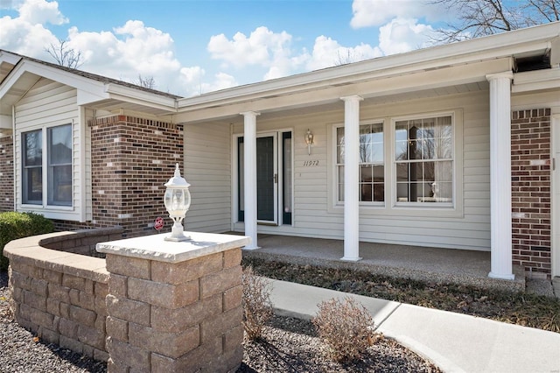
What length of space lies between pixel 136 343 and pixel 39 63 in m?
6.77

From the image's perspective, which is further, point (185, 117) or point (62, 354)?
point (185, 117)

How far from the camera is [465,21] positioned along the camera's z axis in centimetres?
1306

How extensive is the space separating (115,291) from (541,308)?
3.97 meters

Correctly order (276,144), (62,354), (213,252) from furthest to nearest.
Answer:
(276,144), (62,354), (213,252)

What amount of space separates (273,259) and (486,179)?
3584mm

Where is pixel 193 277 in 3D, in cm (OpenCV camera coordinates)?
(-50, 52, 210)

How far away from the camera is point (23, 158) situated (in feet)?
26.5

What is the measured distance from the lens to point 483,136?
5.74 m

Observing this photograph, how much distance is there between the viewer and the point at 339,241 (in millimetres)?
6977

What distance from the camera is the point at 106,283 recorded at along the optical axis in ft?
8.40

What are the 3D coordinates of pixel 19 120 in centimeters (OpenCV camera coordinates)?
(-577, -147, 810)

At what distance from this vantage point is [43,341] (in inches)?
122

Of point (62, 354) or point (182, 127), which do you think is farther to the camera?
point (182, 127)

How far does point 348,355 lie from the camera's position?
7.97ft

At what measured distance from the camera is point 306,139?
735cm

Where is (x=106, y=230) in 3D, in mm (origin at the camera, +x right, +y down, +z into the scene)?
(-2609, 664, 5488)

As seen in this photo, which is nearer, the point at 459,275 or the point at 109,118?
the point at 459,275

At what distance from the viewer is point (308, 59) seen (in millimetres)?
17703

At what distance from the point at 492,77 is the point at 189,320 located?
425 centimetres

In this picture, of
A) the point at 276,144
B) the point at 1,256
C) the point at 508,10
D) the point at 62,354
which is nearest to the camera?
the point at 62,354

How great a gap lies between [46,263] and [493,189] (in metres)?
4.65

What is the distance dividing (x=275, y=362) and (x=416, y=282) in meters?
2.80
